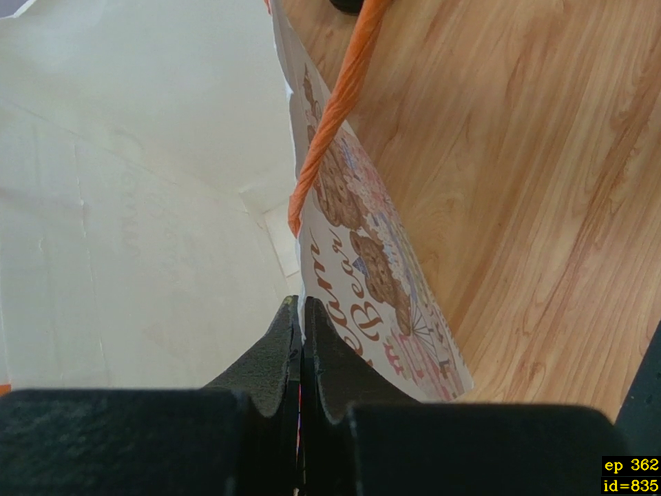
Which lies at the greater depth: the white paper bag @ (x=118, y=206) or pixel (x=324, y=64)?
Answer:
Pixel (x=324, y=64)
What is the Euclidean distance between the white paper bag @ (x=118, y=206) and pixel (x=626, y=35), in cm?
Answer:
About 40.9 centimeters
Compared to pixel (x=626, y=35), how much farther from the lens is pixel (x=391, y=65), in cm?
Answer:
About 8.1 centimeters
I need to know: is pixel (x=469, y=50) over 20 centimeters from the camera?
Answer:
Yes
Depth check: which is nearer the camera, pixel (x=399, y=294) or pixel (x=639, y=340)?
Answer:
Pixel (x=399, y=294)
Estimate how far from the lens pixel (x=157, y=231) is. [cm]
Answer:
About 25.4 centimeters
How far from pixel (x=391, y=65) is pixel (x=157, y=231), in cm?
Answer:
About 31.2 centimeters
